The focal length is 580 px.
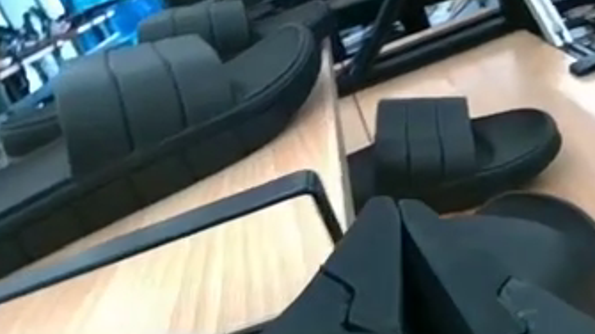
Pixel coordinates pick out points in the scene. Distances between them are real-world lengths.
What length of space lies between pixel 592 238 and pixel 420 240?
0.862 ft

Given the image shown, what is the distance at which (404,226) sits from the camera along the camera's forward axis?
91 mm

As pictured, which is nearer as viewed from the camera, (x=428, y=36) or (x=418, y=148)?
(x=418, y=148)

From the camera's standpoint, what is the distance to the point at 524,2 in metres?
0.72

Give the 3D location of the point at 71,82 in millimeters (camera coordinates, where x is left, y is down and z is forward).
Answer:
(97, -37, 254)

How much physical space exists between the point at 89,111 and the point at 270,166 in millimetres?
79

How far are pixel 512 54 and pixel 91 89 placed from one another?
55.4cm

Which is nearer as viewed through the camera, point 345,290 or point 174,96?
point 345,290

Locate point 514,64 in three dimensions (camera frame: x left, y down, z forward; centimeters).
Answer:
(-24.8, -11.7, 63.3)

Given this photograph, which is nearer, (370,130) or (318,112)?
(318,112)

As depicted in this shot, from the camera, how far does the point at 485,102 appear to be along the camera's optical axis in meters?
0.58

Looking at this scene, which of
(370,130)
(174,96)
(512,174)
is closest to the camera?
(174,96)

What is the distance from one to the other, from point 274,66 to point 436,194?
20.1cm

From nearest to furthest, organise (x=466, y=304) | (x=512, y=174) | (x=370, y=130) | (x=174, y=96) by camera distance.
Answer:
(x=466, y=304), (x=174, y=96), (x=512, y=174), (x=370, y=130)

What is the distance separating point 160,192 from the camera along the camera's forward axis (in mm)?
257

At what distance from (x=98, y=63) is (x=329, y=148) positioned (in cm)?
11.5

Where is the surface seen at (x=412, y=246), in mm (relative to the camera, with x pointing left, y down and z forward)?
(-17, 12, 85)

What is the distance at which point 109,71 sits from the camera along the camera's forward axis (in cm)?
25.8

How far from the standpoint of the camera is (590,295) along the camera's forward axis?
27.6 cm

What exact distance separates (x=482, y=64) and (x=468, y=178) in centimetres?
30.6

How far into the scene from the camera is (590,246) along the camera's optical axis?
29.9 cm

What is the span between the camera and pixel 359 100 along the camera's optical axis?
0.73 meters

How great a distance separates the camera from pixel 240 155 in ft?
0.85
